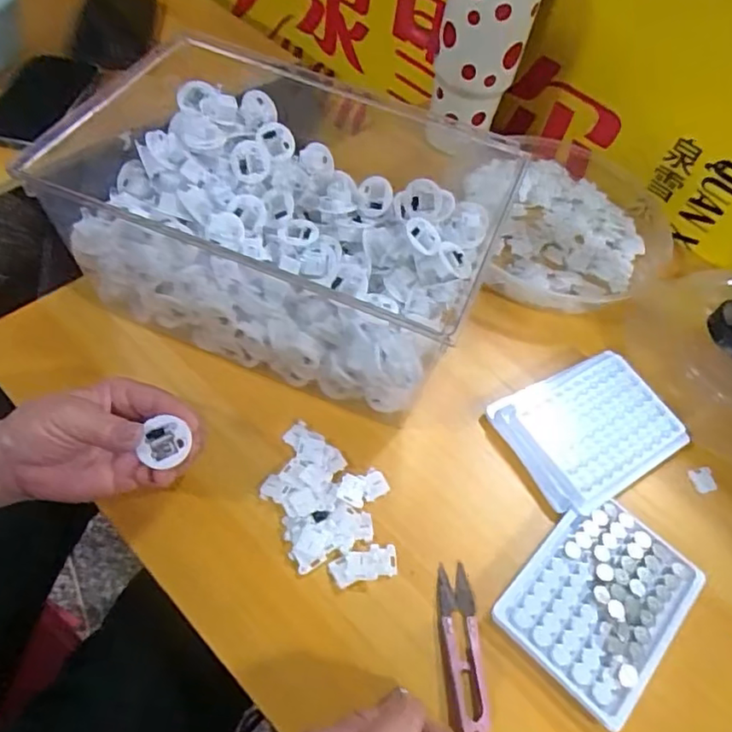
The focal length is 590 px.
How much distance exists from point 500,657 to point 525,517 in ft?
0.328

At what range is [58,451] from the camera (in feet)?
1.202

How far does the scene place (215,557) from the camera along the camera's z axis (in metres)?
0.389

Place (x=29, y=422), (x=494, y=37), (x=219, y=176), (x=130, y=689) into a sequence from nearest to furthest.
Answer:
(x=29, y=422), (x=130, y=689), (x=219, y=176), (x=494, y=37)

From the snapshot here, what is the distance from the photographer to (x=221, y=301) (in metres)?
0.428

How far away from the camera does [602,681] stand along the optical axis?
1.214ft

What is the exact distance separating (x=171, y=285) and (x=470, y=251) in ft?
0.759

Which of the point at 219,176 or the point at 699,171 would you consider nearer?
the point at 219,176

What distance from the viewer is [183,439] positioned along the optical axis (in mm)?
365

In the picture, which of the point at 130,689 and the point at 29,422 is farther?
the point at 130,689

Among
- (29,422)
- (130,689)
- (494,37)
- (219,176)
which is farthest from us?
(494,37)

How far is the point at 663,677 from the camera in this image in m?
0.393

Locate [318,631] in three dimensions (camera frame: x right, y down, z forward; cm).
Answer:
(-3.0, 16.9, 37.4)

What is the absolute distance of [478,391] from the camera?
49.3 cm

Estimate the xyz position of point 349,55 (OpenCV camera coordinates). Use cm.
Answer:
(-2.3, -43.3, 82.1)

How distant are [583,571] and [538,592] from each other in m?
0.037

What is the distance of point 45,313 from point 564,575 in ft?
1.448

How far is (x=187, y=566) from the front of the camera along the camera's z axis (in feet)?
1.256

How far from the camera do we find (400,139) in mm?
713

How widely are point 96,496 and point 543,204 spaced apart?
20.19 inches

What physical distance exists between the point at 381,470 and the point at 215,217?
0.751 feet

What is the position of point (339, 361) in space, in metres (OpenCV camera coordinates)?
(-0.020, -0.003, 0.434)

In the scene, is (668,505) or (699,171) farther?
(699,171)
